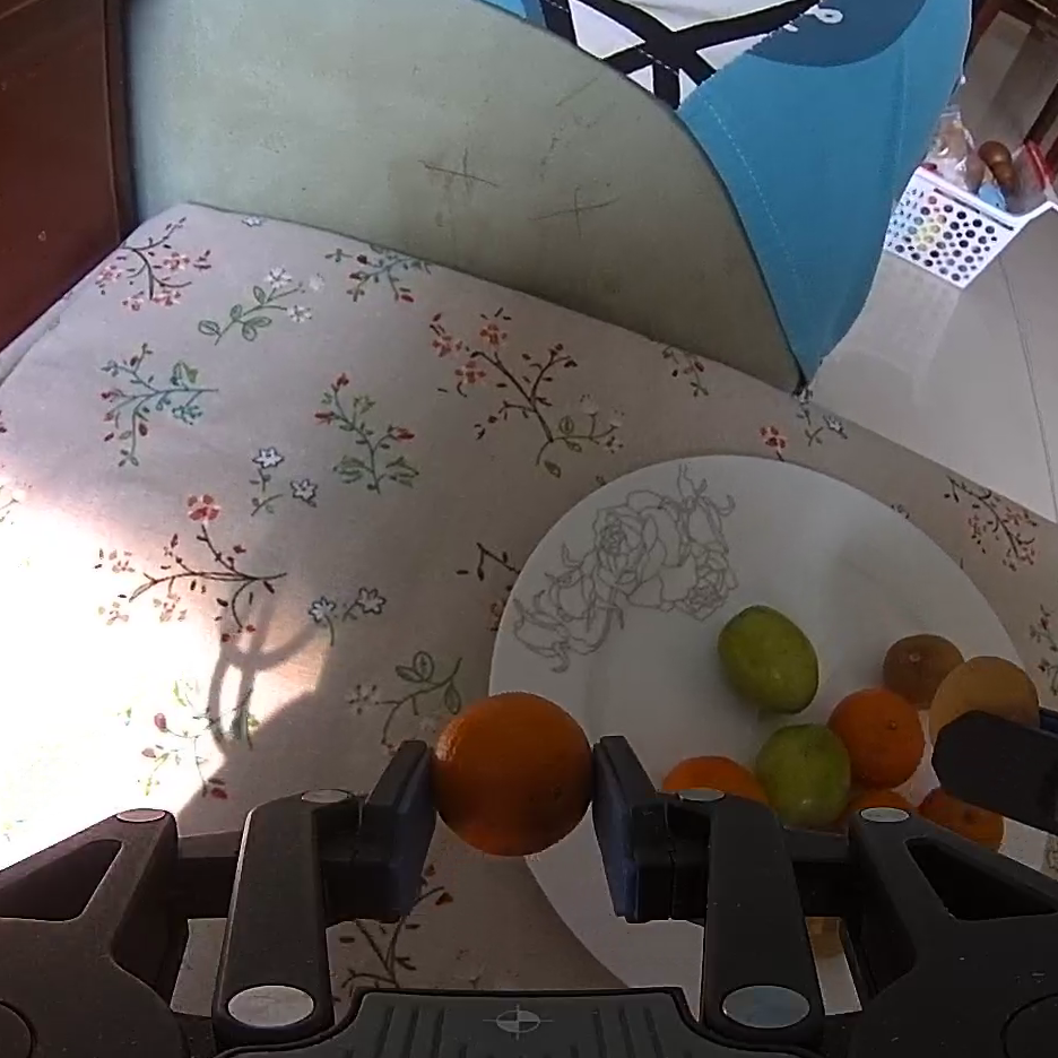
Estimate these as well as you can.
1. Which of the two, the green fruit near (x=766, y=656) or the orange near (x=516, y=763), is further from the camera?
The green fruit
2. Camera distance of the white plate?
10.6 inches
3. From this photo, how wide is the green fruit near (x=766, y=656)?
1.4 inches
